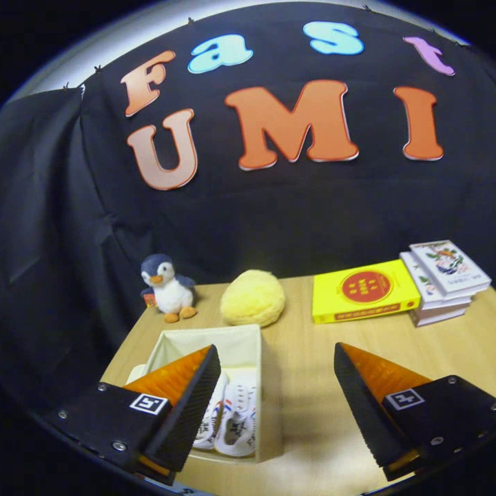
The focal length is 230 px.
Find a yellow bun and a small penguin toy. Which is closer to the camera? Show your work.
Yellow bun: pixel (253, 300), depth ≈ 49.1 cm
Small penguin toy: pixel (170, 288), depth ≈ 56.8 cm
Compare the depths: 49.1 < 56.8
Closer: yellow bun
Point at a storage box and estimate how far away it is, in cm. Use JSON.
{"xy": [237, 339], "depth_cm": 35.1}
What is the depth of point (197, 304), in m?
0.67
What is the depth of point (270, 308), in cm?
50.3
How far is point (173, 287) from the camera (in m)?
0.57
